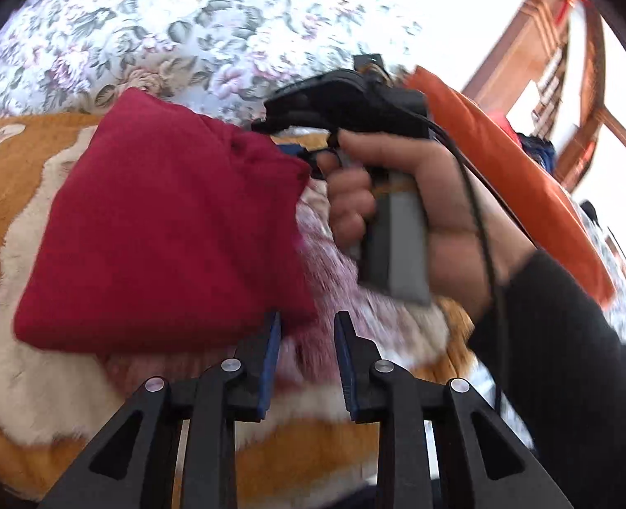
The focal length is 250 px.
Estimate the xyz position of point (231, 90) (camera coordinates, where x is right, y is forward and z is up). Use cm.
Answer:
(-13.9, 35.6, 28.3)

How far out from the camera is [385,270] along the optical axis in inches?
4.84

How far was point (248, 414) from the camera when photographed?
0.207ft

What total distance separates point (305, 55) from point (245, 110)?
0.556 feet

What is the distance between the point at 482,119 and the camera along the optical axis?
0.344m

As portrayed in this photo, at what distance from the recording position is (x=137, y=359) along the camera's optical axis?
11.0 centimetres

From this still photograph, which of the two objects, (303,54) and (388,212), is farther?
(303,54)

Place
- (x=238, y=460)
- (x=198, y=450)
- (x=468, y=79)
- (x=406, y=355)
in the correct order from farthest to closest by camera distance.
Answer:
(x=468, y=79), (x=406, y=355), (x=238, y=460), (x=198, y=450)

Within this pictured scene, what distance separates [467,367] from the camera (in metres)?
0.211

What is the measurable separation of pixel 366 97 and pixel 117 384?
0.227 m

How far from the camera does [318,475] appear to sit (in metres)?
0.116

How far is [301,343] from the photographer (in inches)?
6.82

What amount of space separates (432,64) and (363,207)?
0.691 metres

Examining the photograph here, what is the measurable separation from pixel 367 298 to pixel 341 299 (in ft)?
0.106

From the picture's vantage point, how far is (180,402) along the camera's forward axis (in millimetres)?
61

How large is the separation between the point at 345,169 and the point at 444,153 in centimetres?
6.8

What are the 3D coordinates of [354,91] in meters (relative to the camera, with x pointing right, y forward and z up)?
(0.028, 0.141, 0.107)

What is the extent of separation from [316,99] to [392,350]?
0.709 ft

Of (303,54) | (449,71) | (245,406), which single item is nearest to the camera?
(245,406)

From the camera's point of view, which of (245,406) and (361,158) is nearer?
(245,406)

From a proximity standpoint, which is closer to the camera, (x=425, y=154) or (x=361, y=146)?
(x=425, y=154)

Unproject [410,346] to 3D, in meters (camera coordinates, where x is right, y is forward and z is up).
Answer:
(0.095, 0.223, -0.089)

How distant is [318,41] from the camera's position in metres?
0.382
